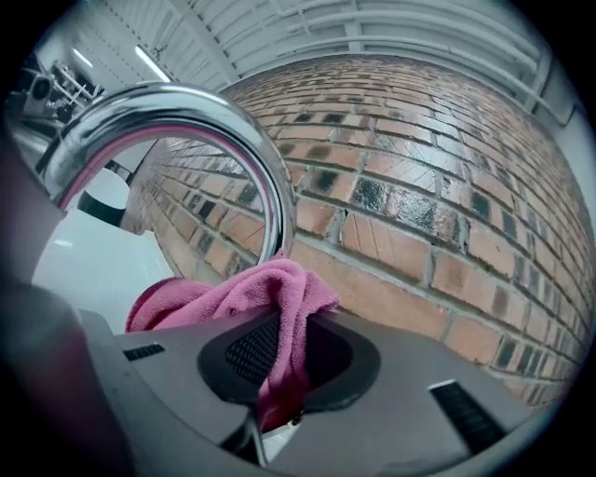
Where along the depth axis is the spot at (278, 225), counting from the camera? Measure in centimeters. 9.2 cm
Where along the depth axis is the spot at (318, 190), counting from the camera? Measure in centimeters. 20.4 cm
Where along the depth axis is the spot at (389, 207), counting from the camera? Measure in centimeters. 16.2 cm
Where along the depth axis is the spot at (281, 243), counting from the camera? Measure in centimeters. 10.3 cm
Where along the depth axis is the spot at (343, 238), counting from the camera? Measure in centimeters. 17.0 cm
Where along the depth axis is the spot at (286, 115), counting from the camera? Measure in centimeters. 31.7 cm
